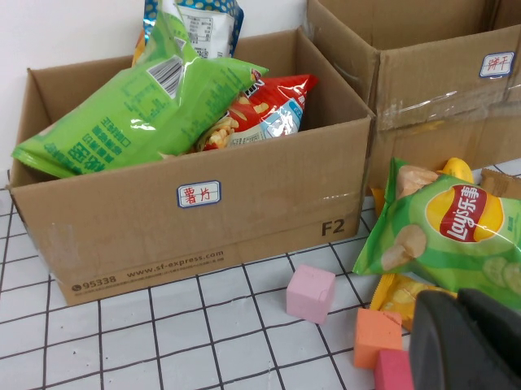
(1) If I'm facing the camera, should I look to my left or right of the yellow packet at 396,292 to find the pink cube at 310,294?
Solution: right
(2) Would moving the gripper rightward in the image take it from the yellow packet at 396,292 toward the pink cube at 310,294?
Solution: no
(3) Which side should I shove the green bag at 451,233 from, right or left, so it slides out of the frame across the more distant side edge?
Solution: right
